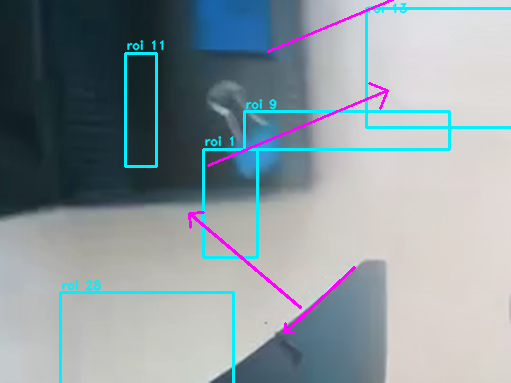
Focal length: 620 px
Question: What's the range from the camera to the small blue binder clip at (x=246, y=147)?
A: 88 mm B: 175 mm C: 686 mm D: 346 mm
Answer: B

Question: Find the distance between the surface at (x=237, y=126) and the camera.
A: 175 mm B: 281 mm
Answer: A

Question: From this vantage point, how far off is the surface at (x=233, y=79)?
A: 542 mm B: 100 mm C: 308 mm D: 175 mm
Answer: D

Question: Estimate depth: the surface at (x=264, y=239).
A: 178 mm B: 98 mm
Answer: A

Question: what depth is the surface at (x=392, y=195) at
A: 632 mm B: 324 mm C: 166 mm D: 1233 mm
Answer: C

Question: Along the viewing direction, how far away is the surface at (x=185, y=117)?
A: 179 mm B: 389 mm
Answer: A

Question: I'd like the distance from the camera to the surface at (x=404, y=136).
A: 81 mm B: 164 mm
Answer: B

